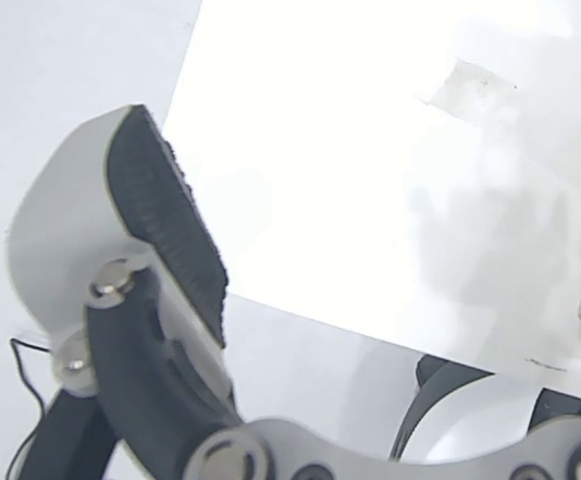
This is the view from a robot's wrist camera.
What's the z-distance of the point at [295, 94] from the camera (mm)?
about 429 millimetres
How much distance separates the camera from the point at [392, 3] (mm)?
about 396 millimetres
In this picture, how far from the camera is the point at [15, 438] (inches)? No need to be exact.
about 52 inches
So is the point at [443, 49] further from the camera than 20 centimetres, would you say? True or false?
true
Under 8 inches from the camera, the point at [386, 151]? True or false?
false
